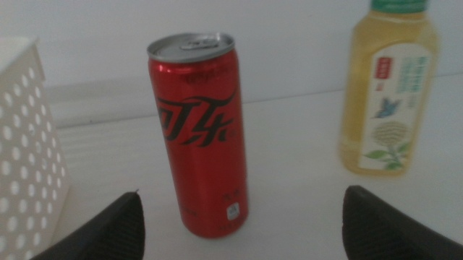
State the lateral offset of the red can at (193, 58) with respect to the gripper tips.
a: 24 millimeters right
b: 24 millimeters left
b
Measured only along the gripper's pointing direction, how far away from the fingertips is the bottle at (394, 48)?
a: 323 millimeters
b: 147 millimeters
b
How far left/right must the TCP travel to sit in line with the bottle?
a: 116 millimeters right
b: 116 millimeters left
a
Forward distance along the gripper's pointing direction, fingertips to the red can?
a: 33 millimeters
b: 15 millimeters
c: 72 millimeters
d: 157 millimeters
c
